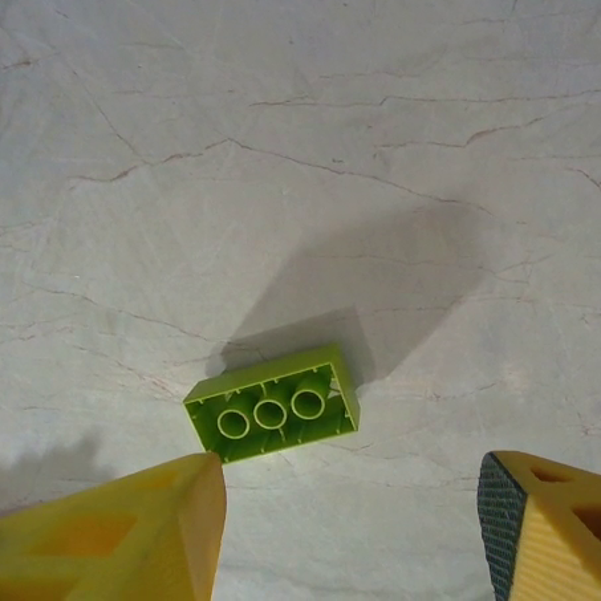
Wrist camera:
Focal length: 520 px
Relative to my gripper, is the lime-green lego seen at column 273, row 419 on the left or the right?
left
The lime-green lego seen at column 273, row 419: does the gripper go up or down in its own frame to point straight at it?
down
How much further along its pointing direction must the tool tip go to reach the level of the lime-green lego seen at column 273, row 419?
96 millimeters
